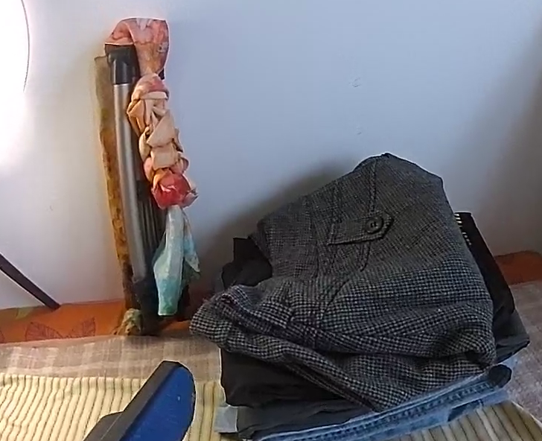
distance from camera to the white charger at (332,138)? no white charger in view
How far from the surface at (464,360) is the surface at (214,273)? about 13.1 inches
